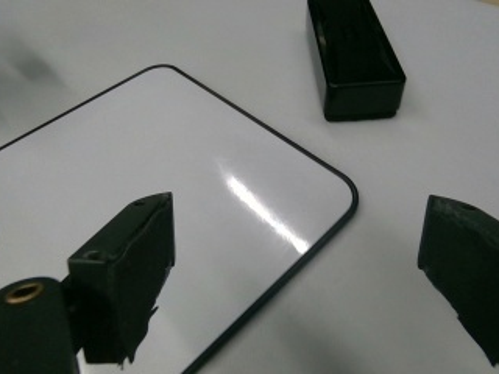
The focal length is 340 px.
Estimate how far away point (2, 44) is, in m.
0.330
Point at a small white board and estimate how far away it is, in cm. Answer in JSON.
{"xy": [156, 137], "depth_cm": 22.4}
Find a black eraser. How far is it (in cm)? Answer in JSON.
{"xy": [360, 77], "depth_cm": 20.6}
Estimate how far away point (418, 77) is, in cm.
24.5
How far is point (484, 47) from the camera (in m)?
0.261
